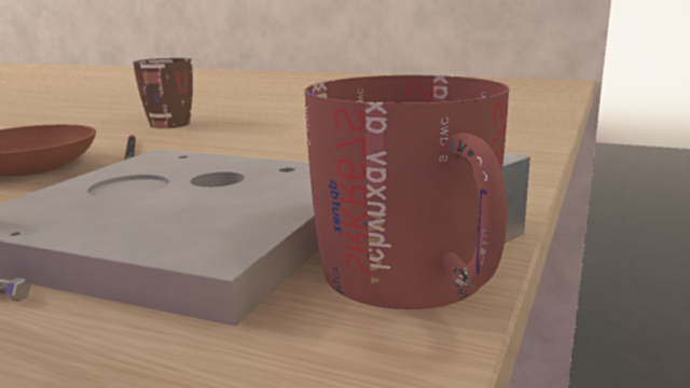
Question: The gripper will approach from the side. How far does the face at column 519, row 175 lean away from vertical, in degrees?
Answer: 0°

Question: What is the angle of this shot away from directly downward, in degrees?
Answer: 72°

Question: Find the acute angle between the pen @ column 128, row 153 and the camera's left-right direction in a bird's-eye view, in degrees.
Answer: 73°

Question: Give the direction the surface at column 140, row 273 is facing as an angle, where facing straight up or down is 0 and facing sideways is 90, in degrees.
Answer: 90°

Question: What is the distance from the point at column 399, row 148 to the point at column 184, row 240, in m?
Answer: 0.12 m

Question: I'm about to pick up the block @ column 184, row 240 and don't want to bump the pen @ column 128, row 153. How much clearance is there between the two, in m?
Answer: 0.04 m

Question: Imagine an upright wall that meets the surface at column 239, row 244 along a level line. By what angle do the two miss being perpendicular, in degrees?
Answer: 0°

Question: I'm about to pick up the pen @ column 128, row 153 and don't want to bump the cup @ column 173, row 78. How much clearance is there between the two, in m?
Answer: 0.06 m

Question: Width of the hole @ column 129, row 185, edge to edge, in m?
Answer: 0.05 m

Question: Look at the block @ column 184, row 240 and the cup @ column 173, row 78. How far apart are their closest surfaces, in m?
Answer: 0.19 m

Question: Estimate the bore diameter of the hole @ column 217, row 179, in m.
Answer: 0.04 m

